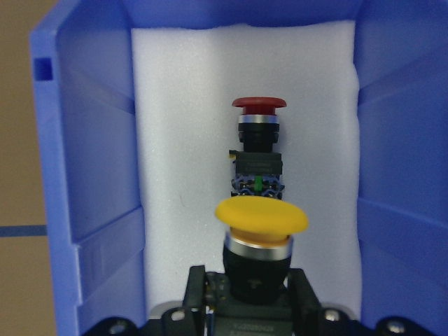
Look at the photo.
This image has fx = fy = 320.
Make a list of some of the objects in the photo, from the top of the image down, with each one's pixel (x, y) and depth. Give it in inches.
- blue plastic bin: [81, 50]; 6.8 in
- white foam sheet: [187, 82]; 9.9 in

